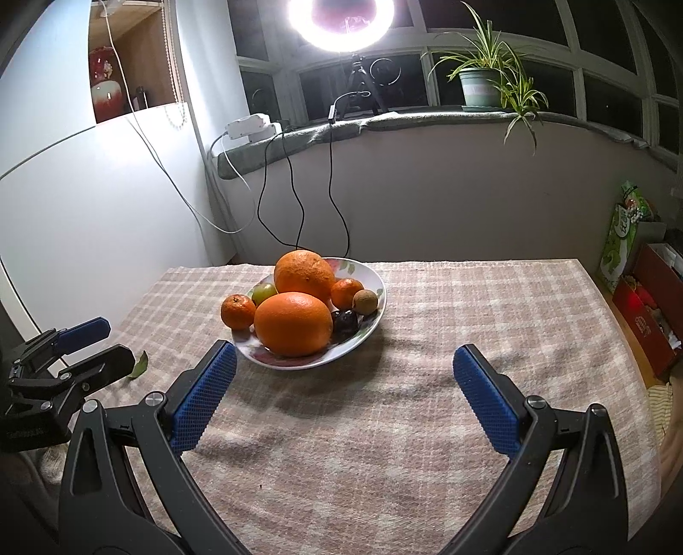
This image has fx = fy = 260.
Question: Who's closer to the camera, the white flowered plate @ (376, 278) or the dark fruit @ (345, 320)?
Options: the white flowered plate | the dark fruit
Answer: the dark fruit

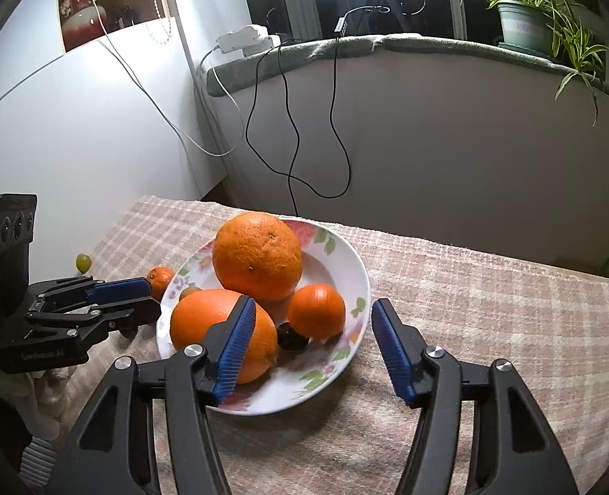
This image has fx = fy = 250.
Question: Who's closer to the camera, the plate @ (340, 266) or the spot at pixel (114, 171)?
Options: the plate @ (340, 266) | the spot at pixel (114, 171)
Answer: the plate @ (340, 266)

